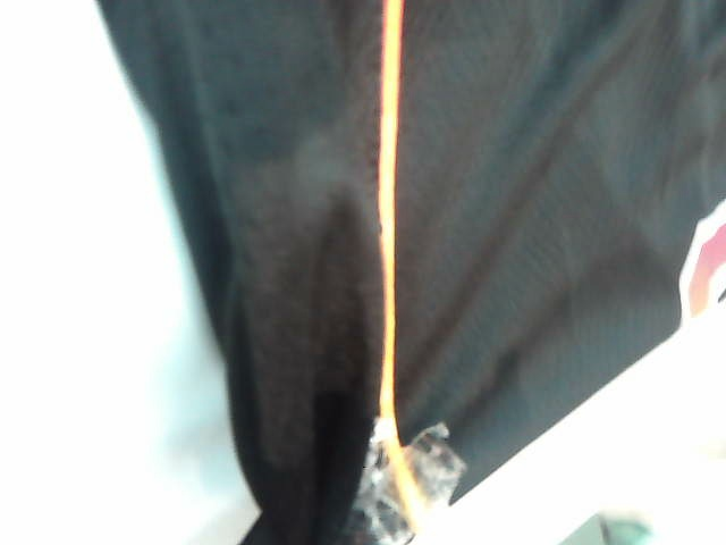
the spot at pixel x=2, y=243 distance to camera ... 8 cm.
